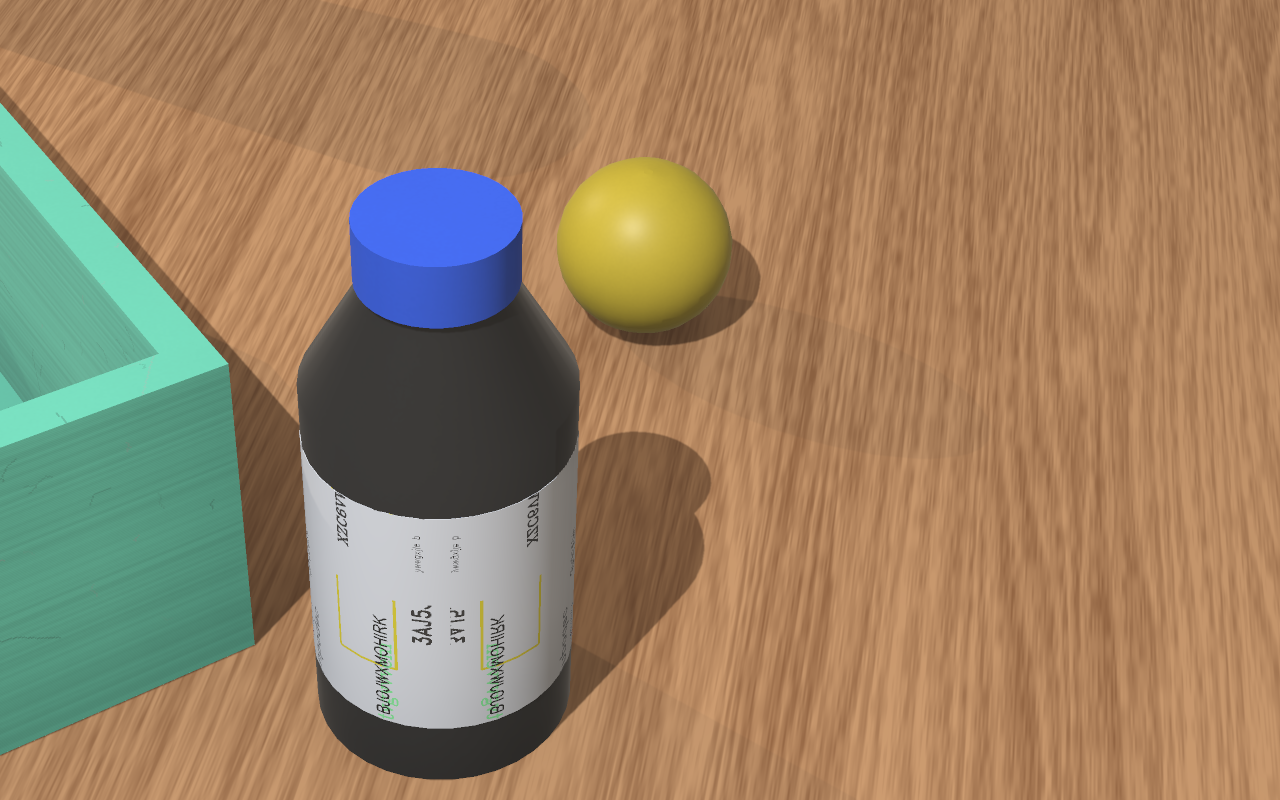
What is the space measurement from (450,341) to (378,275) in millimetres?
17

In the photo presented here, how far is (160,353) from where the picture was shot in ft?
1.403

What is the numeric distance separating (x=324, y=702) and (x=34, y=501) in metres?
0.074

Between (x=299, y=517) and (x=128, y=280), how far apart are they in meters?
0.082

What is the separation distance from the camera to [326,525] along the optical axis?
1.368 feet

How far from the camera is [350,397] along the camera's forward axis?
0.398 metres

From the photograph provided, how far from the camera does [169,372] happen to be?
0.423 metres

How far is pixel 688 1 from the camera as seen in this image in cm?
68.9

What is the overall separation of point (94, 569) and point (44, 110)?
23.1 cm

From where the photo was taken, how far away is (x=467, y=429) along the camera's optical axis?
39.6 centimetres

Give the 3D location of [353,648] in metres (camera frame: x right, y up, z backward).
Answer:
(-0.054, -0.047, -0.432)

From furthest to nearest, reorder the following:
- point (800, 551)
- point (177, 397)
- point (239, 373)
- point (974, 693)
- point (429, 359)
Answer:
point (239, 373) → point (800, 551) → point (974, 693) → point (177, 397) → point (429, 359)

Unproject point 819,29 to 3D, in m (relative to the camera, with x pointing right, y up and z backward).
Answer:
(0.054, 0.111, -0.680)

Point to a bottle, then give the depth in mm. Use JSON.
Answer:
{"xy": [440, 486], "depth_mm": 399}

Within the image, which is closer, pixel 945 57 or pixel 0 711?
pixel 0 711

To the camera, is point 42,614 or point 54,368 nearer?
point 42,614

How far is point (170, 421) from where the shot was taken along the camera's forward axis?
42.6 cm

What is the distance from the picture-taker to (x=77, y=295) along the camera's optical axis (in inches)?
18.08
